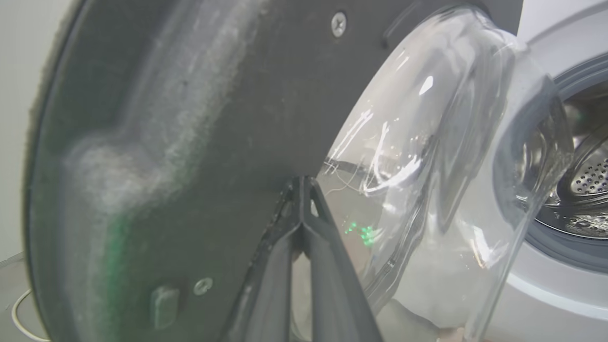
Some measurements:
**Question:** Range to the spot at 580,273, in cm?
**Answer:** 40 centimeters

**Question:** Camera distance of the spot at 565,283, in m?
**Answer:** 0.42 meters

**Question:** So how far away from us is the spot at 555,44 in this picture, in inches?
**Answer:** 13 inches

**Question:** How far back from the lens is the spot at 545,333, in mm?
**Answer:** 455 millimeters

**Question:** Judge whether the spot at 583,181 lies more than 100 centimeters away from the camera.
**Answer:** no

